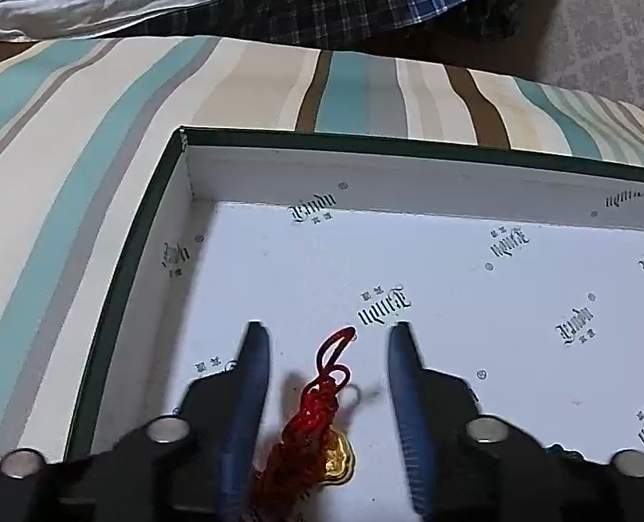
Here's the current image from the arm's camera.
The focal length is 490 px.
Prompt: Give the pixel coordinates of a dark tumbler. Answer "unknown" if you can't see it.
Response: unknown

